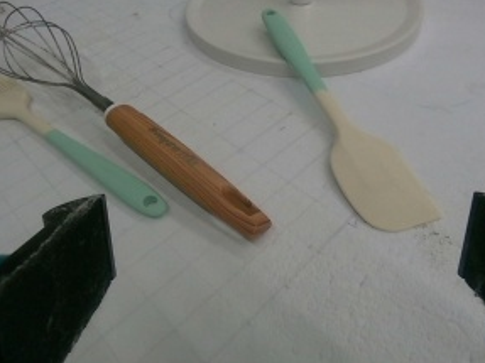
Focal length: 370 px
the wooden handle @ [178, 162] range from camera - 7.6 in
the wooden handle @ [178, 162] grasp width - 0.7 in
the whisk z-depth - 12.3 in
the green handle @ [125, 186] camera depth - 8.0 in
